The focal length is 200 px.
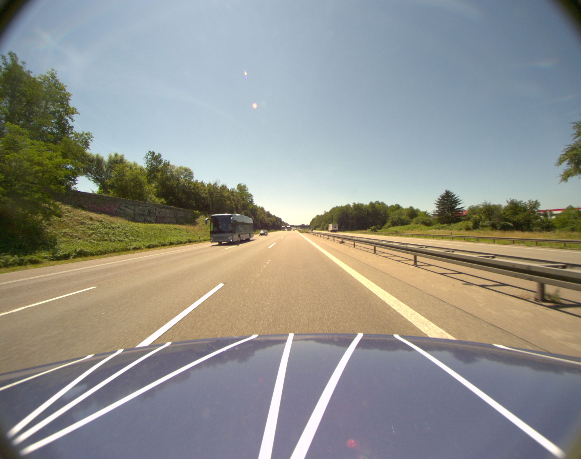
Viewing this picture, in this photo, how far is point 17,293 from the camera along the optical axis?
6.10 meters

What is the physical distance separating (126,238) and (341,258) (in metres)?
21.7

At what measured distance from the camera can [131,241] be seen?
66.3 ft

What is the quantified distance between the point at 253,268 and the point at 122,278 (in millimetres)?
4733

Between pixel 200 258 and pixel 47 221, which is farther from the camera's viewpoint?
pixel 47 221

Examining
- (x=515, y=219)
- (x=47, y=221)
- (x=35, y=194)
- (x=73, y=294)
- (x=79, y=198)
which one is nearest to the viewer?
(x=73, y=294)

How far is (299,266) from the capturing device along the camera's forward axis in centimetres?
896

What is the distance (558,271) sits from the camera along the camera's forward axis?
721 cm

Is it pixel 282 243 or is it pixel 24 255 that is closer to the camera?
pixel 24 255

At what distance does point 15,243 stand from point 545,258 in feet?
99.2

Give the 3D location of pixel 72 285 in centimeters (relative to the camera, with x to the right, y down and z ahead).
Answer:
(-732, 179, 681)

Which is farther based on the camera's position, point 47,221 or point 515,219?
point 515,219

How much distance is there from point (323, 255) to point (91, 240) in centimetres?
1896

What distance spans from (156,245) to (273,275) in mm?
19306

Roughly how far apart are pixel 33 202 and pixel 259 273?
1721 cm

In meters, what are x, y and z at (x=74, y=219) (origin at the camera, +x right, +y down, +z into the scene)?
(-19.42, -1.10, 18.24)

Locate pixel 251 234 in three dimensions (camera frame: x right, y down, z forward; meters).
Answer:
(-6.24, 0.44, 31.34)

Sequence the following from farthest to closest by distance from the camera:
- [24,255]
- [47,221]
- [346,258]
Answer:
[47,221] → [24,255] → [346,258]

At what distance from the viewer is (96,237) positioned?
688 inches

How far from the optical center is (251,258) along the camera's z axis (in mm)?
11604

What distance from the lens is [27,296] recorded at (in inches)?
226

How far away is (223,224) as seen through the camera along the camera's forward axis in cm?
2415

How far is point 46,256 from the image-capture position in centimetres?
1230
